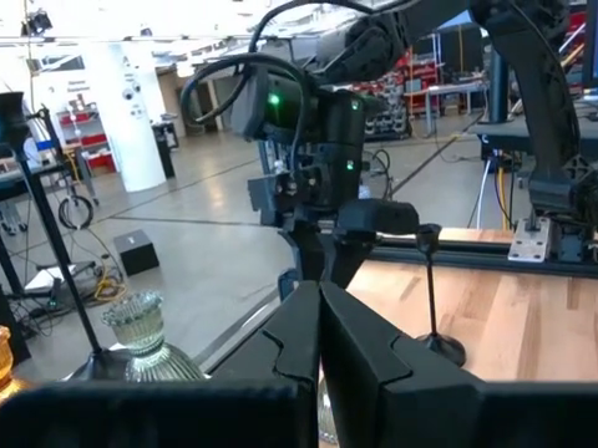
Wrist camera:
So how far is pixel 305,98 from pixel 31,329, in m?

2.81

What's the depth of pixel 232,207 in this frame, in m?

4.49

what is distance of pixel 188,270 to the camera
In m, please.

3.08

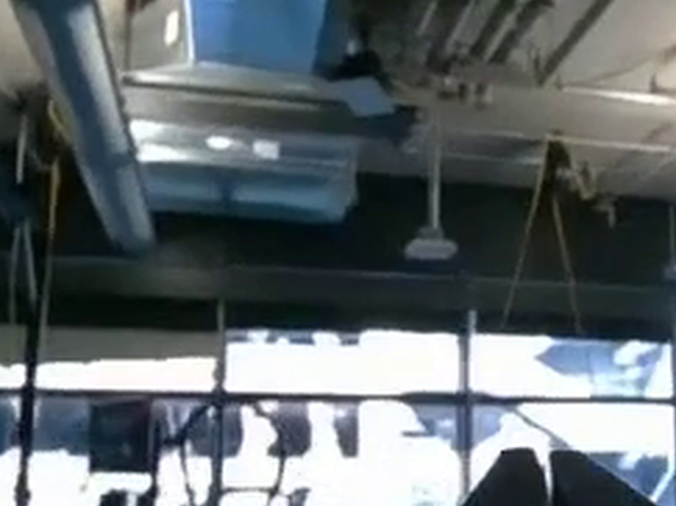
So how far is pixel 109,290 from pixel 504,485, in m?

4.94

What's the depth of pixel 51,165 in this frame, in m?

4.96

what is distance of pixel 504,485 to the camera
In m, please.

0.09

